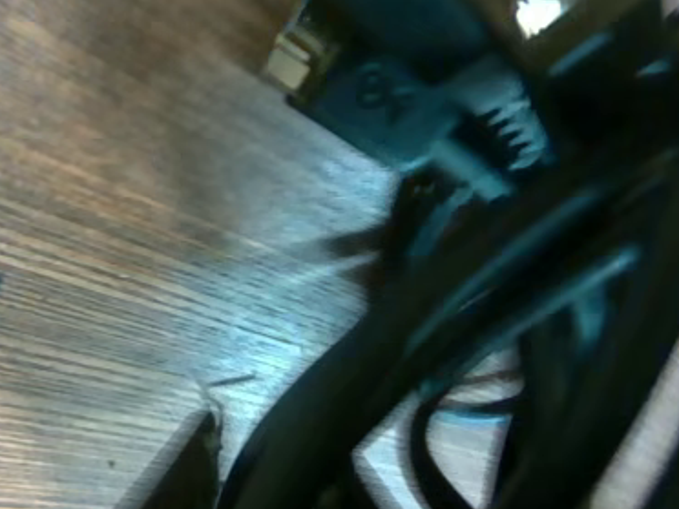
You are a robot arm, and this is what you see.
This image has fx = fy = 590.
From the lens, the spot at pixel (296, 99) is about 79 mm away.
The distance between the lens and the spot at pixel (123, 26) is 71 mm.
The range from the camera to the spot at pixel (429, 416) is 146 mm.
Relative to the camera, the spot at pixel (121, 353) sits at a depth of 104 mm.
